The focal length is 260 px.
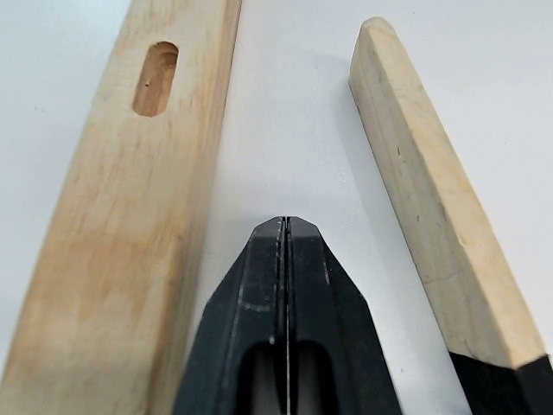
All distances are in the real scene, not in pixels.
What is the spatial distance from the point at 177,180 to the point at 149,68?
0.048 m

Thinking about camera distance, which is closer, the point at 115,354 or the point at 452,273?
the point at 115,354

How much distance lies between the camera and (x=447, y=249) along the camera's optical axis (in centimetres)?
8.2

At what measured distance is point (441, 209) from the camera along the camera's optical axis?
0.270ft

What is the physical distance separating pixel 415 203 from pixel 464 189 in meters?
0.016

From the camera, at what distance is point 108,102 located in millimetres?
85

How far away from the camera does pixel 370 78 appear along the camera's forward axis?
110mm

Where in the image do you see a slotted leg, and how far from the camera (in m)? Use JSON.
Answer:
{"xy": [112, 215], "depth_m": 0.071}

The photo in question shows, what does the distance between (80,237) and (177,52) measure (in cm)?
7.3

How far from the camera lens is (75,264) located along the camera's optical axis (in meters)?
0.065

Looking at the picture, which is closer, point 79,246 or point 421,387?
point 79,246

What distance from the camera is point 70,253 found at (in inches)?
2.60

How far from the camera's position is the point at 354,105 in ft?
0.406

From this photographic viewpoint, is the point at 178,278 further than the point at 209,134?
No

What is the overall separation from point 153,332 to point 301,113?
10.1 cm

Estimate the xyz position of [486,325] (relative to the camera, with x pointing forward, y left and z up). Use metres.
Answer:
(0.071, -0.055, -0.030)

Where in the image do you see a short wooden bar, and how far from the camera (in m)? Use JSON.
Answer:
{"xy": [432, 199], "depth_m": 0.086}

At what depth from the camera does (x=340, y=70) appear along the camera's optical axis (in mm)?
129

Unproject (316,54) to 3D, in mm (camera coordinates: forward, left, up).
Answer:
(130, -16, 79)
